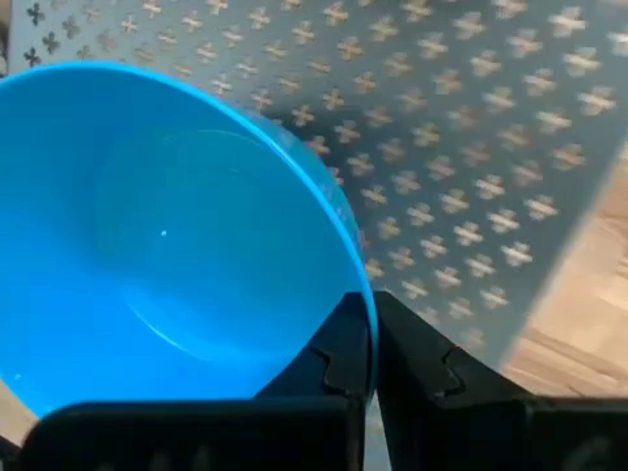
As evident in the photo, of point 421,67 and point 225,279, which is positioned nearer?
point 225,279

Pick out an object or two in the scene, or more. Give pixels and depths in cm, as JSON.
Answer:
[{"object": "blue bowl", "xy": [147, 236], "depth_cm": 14.9}]

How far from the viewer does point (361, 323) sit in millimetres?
84

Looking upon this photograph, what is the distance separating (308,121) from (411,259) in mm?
114

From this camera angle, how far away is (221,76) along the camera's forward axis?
11.51 inches

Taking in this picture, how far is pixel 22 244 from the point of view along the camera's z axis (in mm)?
135

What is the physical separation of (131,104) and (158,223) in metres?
0.043

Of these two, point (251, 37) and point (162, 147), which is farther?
point (251, 37)

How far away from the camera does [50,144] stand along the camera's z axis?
0.122m

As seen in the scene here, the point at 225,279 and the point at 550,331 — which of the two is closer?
the point at 225,279

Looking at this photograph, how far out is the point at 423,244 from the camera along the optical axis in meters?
0.276

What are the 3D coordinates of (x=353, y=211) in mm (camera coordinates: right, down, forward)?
(27, -16, 285)

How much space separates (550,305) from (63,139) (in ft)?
0.877

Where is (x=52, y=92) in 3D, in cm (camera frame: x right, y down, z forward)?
(-6.4, -3.5, 10.5)

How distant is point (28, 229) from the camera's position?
5.31 inches

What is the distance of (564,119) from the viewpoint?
233 millimetres

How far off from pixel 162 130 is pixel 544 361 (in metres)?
0.264

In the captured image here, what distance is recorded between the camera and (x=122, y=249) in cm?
15.2
